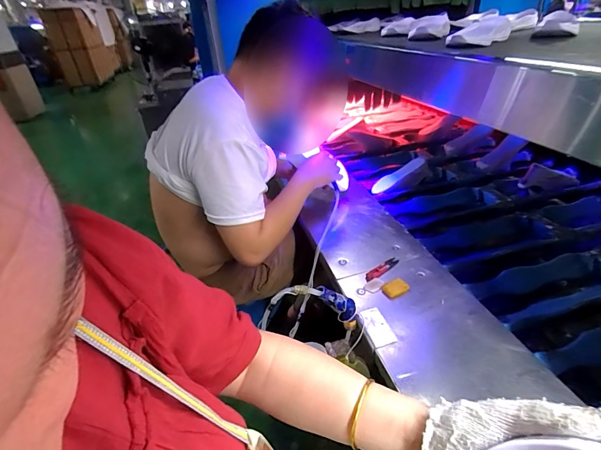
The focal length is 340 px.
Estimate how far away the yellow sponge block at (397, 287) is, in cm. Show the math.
Opposite edges: (384, 294), (406, 282)
Actual size parallel to the image plane ≈ 5.2 cm
Size in the image = √((406 − 384)² + (294 − 282)²) = 25 px
Distance = focal length × actual size / size in the image = 340 × 5.2 / 25 = 70.7 cm
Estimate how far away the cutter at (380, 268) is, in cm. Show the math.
Opposite edges: (365, 279), (398, 258)
Actual size parallel to the image plane ≈ 8.7 cm
Size in the image = √((398 − 365)² + (279 − 258)²) = 39 px
Distance = focal length × actual size / size in the image = 340 × 8.7 / 39 = 75.8 cm
